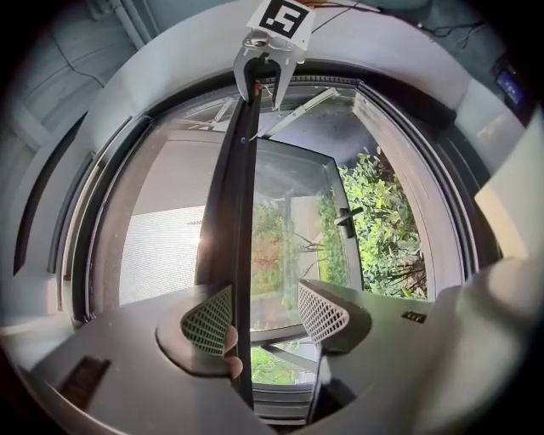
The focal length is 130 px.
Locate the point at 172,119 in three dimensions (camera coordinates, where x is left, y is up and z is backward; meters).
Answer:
(0.361, 0.367, -0.342)

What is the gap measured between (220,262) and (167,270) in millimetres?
293

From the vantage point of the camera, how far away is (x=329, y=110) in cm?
40.6

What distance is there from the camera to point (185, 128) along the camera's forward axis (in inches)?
15.48

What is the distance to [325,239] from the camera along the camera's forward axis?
449mm

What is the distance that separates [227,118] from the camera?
0.404 metres

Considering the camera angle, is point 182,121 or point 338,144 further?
point 338,144

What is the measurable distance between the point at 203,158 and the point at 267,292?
50.6 centimetres

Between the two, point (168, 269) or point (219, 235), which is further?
point (168, 269)

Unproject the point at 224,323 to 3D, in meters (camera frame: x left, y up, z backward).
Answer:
(0.037, -0.086, -0.085)

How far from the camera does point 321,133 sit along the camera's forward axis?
52.7 centimetres

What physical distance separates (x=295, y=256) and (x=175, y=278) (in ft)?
1.146

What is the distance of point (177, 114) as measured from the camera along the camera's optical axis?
326mm

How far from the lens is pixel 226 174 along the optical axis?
5.24 inches

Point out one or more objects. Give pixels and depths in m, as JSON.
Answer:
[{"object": "bar", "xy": [243, 212], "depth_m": 0.127}]

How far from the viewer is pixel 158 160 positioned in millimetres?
373

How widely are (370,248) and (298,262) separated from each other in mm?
340

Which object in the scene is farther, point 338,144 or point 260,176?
point 338,144
